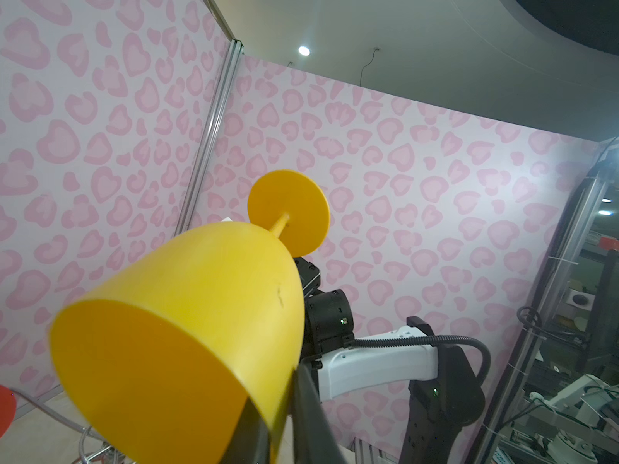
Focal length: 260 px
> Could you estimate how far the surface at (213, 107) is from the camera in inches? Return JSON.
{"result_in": 31.6}
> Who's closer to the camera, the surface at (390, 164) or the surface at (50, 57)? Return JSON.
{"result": "surface at (50, 57)"}
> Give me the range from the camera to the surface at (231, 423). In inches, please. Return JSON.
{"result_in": 4.3}
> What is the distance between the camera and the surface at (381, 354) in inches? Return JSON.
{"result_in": 14.8}
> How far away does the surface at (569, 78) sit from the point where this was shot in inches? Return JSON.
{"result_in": 83.5}
